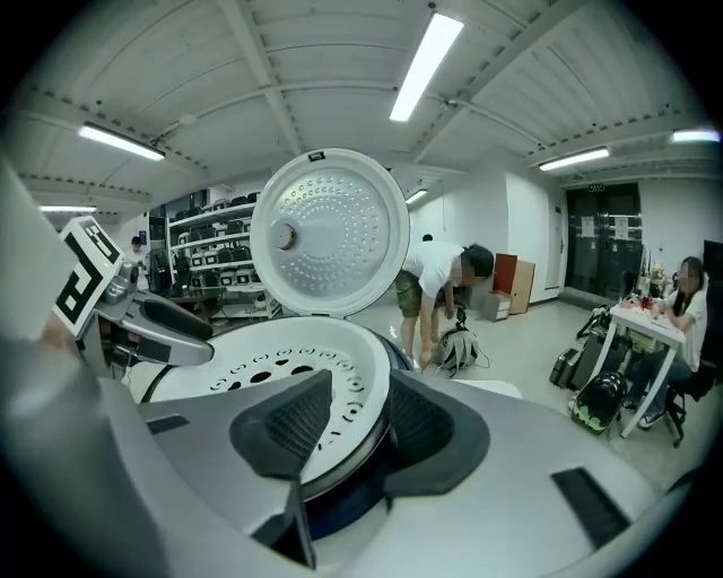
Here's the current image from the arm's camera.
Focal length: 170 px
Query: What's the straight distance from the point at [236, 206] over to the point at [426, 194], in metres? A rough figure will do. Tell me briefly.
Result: 4.42 m or so.
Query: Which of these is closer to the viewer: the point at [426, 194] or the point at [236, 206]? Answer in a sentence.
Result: The point at [236, 206] sits closer.
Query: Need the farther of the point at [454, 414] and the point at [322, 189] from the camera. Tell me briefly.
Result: the point at [322, 189]
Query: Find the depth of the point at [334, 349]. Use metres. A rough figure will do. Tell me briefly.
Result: Maybe 0.18 m.
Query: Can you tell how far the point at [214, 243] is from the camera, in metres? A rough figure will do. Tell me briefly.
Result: Somewhere near 2.46 m.
